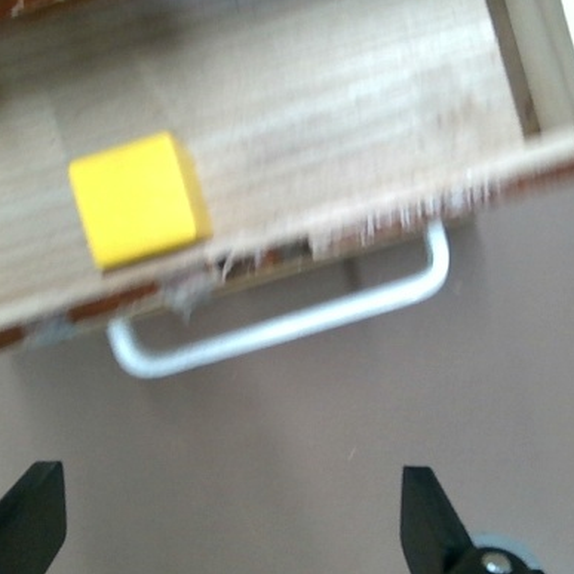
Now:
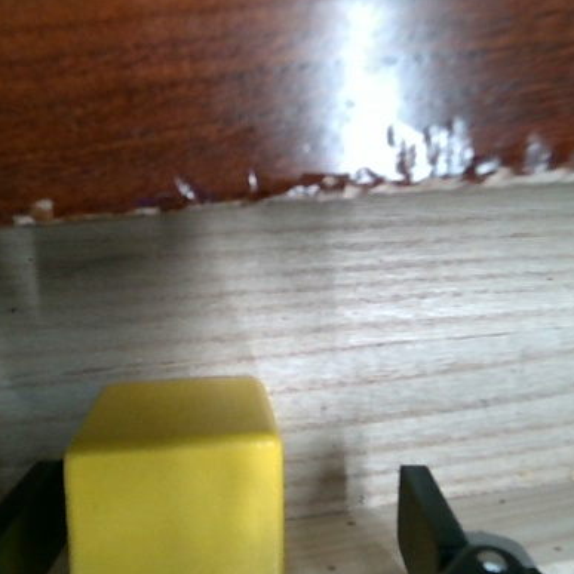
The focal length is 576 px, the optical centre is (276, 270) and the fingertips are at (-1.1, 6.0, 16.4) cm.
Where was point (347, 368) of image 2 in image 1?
[246, 133]
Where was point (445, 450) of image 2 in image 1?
[321, 173]
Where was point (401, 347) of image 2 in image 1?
[276, 113]
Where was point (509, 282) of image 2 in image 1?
[334, 56]
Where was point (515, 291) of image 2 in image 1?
[340, 61]
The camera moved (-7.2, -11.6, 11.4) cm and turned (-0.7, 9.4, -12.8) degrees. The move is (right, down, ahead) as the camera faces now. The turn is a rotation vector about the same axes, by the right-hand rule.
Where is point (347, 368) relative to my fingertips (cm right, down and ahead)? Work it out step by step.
Same point in image 1: (246, 133)
Lens distortion: small
Without the rotation = (246, 133) rotated by (0.7, -9.4, 12.8) degrees = (183, 109)
Shift in y = 109 - 368 = -259 px
Pixels from centre = 109 - 270 = -161 px
Depth = (focal length · move down - pixels from centre · move ahead) / shift = (576 · (-11.6) - (-161) · 11.4) / (-259) = (-6681.6 - (-1835.4)) / (-259) = -4846.2 / (-259) = 18.7 cm
Right of the camera = (x - centre x) · depth / focal length = (347 - 276) · 18.7 / 576 = 2.3 cm
Down from the camera = (y - centre y) · depth / focal length = (368 - 270) · 18.7 / 576 = 3.2 cm
Offset = (right, down, depth) - fingertips = (2.3, 3.2, 18.7) - (-1.1, 6.0, 16.4) = (3.4, -2.8, 2.3) cm
Between the fingers? no
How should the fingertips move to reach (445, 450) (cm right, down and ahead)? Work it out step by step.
Same point in image 1: (321, 173)
Lens distortion: small
Without the rotation = (321, 173) rotated by (0.7, -9.4, 12.8) degrees = (248, 168)
Shift in y = 168 - 450 = -282 px
Pixels from centre = 168 - 270 = -102 px
Depth = (focal length · move down - pixels from centre · move ahead) / shift = (576 · (-11.6) - (-102) · 11.4) / (-282) = (-6681.6 - (-1162.8)) / (-282) = -5518.8 / (-282) = 19.6 cm
Right of the camera = (x - centre x) · depth / focal length = (445 - 276) · 19.6 / 576 = 5.8 cm
Down from the camera = (y - centre y) · depth / focal length = (450 - 270) · 19.6 / 576 = 6.1 cm
Offset = (right, down, depth) - fingertips = (5.8, 6.1, 19.6) - (-1.1, 6.0, 16.4) = (6.9, 0.1, 3.2) cm
Between the fingers? no
